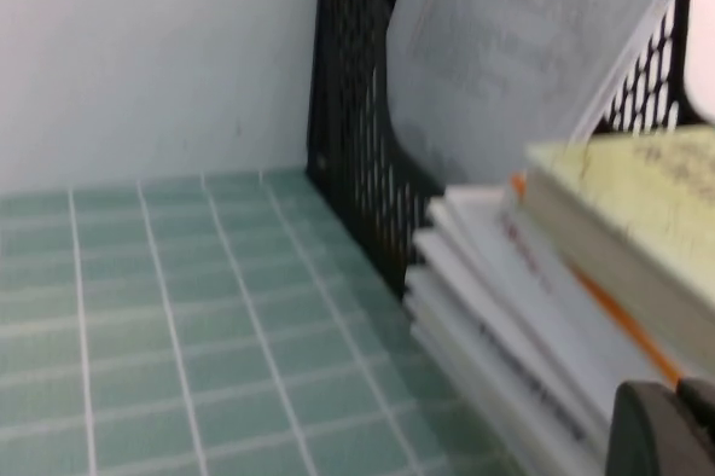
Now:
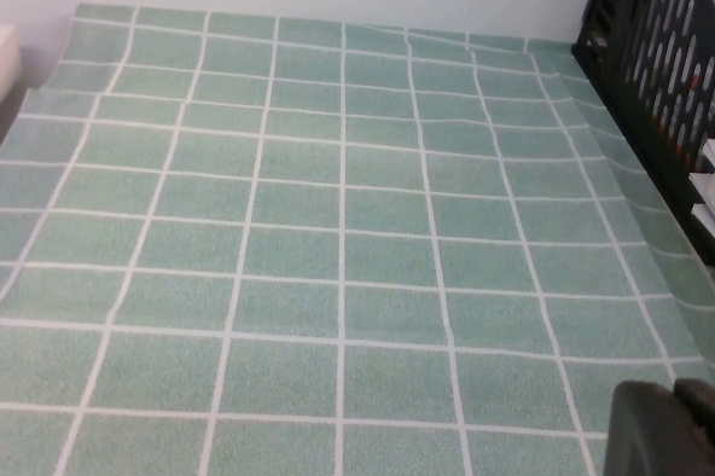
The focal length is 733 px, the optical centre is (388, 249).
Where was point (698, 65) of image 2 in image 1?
[399, 191]
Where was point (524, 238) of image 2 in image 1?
[278, 376]
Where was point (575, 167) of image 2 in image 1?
[318, 291]
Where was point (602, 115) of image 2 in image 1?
[335, 234]
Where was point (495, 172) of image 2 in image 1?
[244, 313]
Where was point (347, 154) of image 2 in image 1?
[87, 329]
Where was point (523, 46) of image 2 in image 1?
[259, 178]
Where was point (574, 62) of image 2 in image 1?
[307, 184]
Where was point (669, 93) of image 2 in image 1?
[384, 214]
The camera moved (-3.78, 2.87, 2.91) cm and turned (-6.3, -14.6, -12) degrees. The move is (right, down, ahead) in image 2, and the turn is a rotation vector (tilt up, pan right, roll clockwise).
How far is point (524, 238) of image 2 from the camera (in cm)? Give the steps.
Match in image 1: (278, 376)
Lens distortion: small
Without the rotation = (278, 376) rotated by (6.3, 14.6, 12) degrees = (450, 288)
Parallax in x = 450 - 524 = -74 px
Pixels from centre = 450 - 388 = 62 px
Depth = (focal length × move right - pixels from centre × move ahead) / parallax = (733 × (-3.78) - 62 × 2.91) / (-74) = (-2770.74 - 180.42) / (-74) = -2951.16 / (-74) = 39.9 cm
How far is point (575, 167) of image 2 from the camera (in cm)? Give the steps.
Match in image 1: (318, 291)
Lens distortion: small
Without the rotation = (318, 291) rotated by (6.3, 14.6, 12) degrees = (506, 215)
Parallax in x = 506 - 575 = -69 px
Pixels from centre = 506 - 388 = 118 px
Depth = (focal length × move right - pixels from centre × move ahead) / parallax = (733 × (-3.78) - 118 × 2.91) / (-69) = (-2770.74 - 343.38) / (-69) = -3114.12 / (-69) = 45.1 cm
